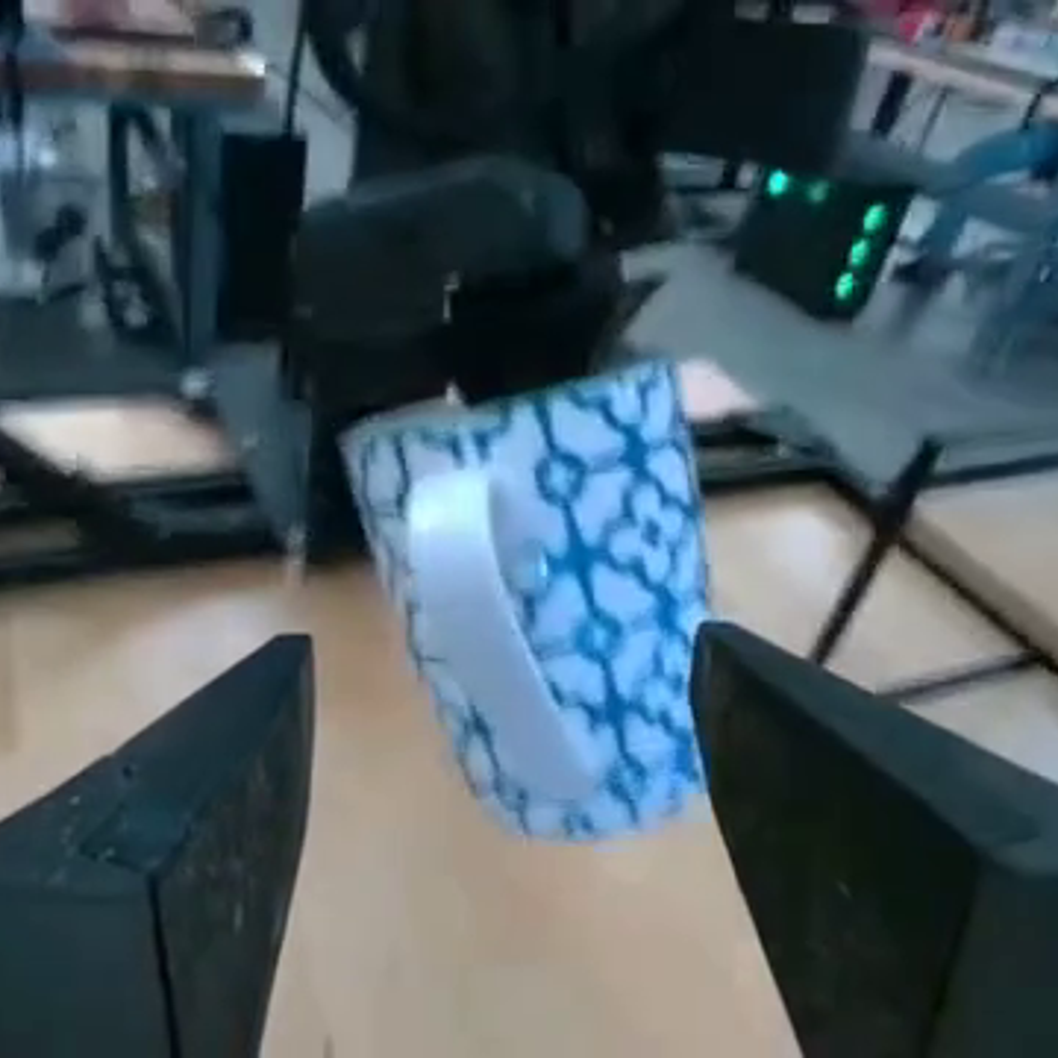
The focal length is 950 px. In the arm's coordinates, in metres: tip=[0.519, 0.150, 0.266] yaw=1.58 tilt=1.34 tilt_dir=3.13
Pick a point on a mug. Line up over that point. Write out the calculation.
Mug: pixel (542, 601)
Spot straight below the gripper: below the picture
Gap right in the picture ≈ 0.021 m
Gap up in the picture ≈ 0.071 m
Picture right, in the arm's axes = (cos(yaw), sin(yaw)) = (cos(1.58), sin(1.58)) = (-0.009, 1.000)
Picture up, in the arm's axes = (-sin(yaw), cos(yaw)) = (-1.000, -0.009)
Move = gap right * picture right + gap up * picture up = 0.021 * (-0.009, 1.000) + 0.071 * (-1.000, -0.009) = (-0.071, 0.020) m
New position = tip + move = (0.519, 0.150) + (-0.071, 0.020) = (0.448, 0.170) m
Distance to move = sqrt((-0.071)^2 + 0.020^2) = 0.074 m
Lined up already (within 0.02 m)? 0.074 >= 0.02, so no
